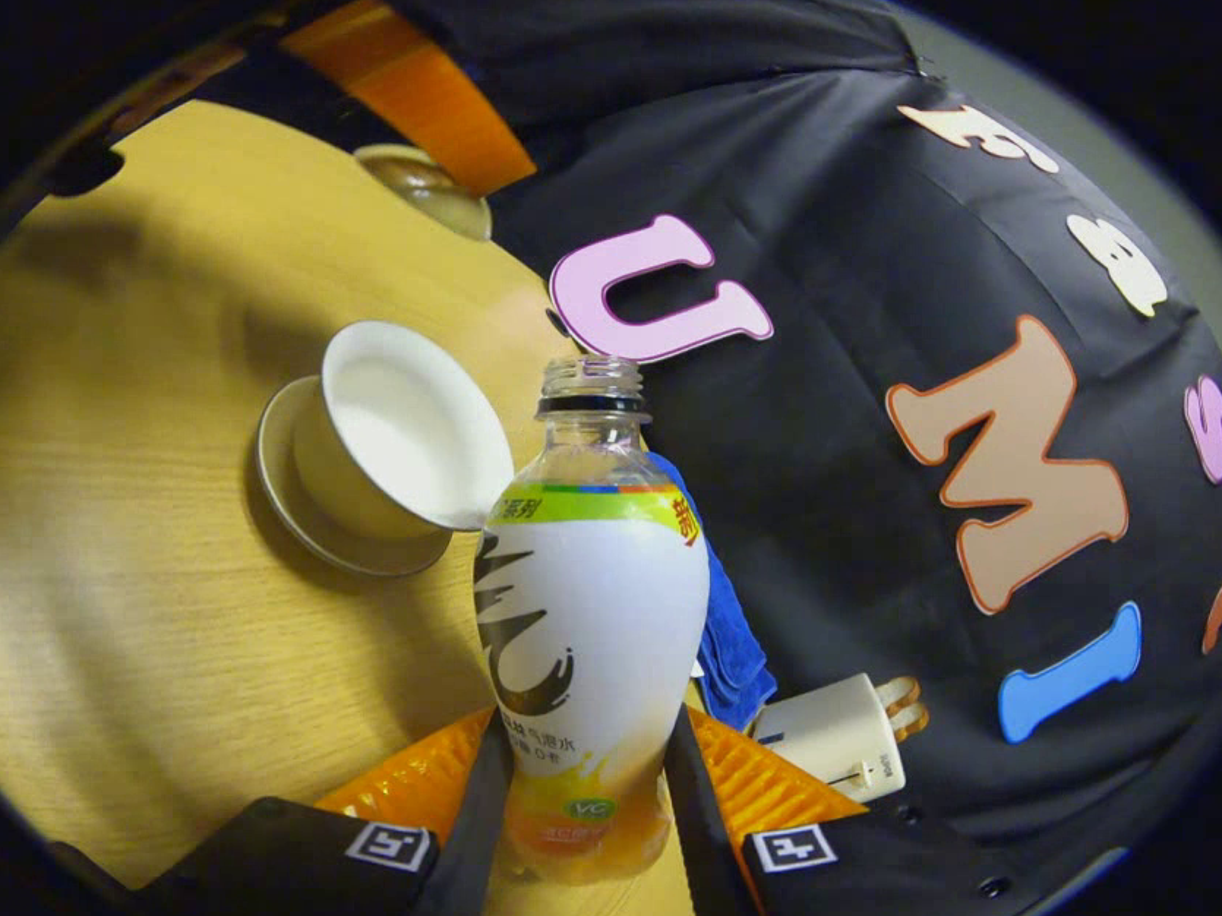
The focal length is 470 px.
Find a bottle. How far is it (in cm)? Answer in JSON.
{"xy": [590, 572], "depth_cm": 9.6}
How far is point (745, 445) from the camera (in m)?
0.659
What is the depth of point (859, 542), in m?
0.578
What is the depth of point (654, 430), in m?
0.715
